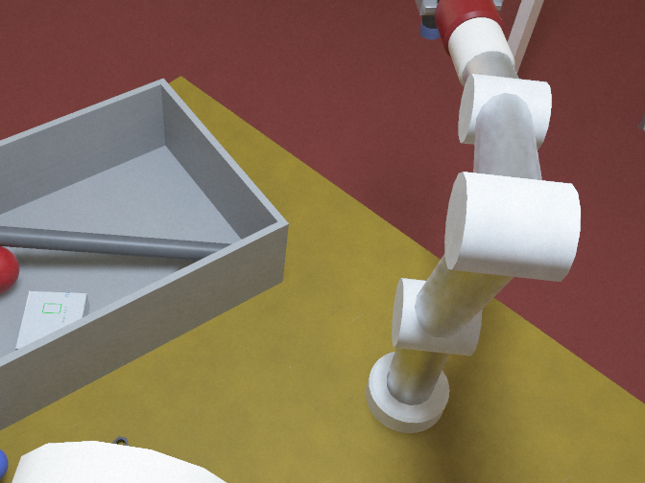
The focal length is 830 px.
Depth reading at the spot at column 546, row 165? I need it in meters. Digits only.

2.261

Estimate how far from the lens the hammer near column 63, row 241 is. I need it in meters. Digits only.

1.000

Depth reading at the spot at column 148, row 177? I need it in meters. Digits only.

1.157

